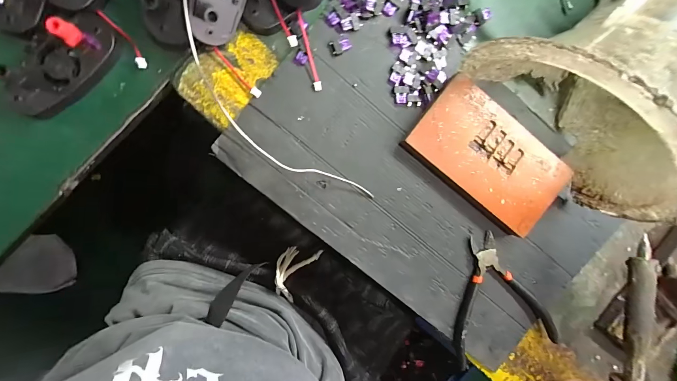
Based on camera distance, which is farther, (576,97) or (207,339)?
(576,97)

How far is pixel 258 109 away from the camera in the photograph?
0.308 metres

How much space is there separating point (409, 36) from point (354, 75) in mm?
70

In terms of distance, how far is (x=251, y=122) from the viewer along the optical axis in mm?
308

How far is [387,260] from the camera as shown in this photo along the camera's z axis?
0.331 metres

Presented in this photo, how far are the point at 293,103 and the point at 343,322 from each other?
0.302 m

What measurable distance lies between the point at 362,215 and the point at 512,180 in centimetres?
16.4

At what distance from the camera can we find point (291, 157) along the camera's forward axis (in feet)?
1.034

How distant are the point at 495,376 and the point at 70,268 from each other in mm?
1244

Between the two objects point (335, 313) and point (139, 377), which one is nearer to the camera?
point (139, 377)

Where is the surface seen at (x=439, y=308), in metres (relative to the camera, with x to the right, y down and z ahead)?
(0.116, 0.135, 0.341)

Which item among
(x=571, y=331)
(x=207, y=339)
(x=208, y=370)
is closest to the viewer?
(x=208, y=370)

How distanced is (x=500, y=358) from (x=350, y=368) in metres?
0.188

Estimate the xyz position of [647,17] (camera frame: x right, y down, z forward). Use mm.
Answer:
(239, -133, 231)

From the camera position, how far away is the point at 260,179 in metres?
0.314

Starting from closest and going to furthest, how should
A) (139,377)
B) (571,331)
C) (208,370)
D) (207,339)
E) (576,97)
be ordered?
1. (139,377)
2. (208,370)
3. (207,339)
4. (576,97)
5. (571,331)

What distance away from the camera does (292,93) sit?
1.020 ft

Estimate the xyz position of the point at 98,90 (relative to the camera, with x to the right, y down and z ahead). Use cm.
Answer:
(-23.9, -9.9, 29.7)

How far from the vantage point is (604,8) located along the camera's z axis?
0.817 feet

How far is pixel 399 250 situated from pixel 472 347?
0.475 feet

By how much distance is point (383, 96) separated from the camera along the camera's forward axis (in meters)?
0.322

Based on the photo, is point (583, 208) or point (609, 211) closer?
point (609, 211)

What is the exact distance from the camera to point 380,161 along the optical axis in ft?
1.064
